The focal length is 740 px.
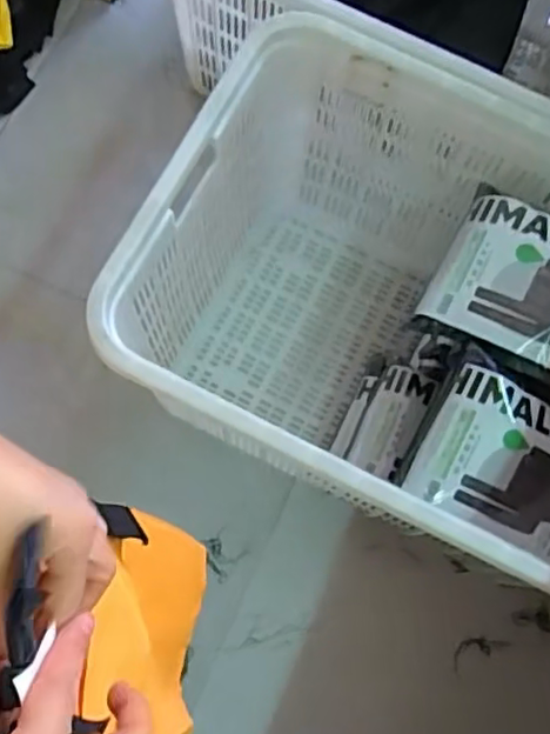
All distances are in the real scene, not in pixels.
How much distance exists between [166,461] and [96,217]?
0.479 meters

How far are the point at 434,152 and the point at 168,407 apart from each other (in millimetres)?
583

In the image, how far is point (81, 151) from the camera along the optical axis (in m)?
1.407

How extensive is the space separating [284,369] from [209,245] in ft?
0.820

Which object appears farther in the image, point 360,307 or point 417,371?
point 360,307

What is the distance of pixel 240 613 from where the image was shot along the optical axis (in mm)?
1160

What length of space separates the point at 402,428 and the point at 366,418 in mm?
60

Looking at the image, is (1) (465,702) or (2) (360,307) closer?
(1) (465,702)

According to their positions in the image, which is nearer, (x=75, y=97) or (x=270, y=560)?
(x=270, y=560)

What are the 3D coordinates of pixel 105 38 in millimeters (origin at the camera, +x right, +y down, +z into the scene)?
(-329, -623, 1476)

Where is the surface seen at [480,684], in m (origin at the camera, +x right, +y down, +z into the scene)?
(0.333, 0.519, 1.164)

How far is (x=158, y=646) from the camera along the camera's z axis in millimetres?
603

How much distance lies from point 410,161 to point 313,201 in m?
0.196

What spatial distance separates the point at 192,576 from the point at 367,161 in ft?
2.617

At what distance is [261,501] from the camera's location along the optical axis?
121.4 cm

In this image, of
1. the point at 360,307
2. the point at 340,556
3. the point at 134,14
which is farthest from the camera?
the point at 134,14

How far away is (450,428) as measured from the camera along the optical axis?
1.011 meters

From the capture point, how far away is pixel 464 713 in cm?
115.2

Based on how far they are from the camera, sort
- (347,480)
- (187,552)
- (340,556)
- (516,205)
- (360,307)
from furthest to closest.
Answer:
(360,307), (340,556), (516,205), (347,480), (187,552)

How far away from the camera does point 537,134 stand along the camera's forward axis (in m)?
1.073

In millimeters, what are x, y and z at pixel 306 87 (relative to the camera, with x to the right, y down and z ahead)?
(44, -408, 1145)

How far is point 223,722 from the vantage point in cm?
110.5

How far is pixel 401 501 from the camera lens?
0.853 metres
